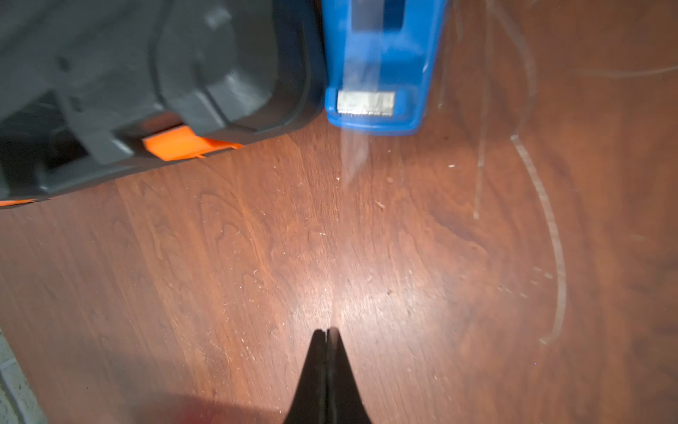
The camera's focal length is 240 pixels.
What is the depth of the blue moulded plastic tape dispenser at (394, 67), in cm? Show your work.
Actual size: about 4.8 cm
Edge pixels: (327, 67), (433, 67)
Size in the image = 433 - 327 = 106 px
Distance from the camera = focal length * actual size / size in the image = 240 * 4.8 / 106 = 10.9 cm
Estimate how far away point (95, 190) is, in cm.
25.0
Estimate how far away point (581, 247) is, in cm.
12.5
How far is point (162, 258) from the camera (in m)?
0.240
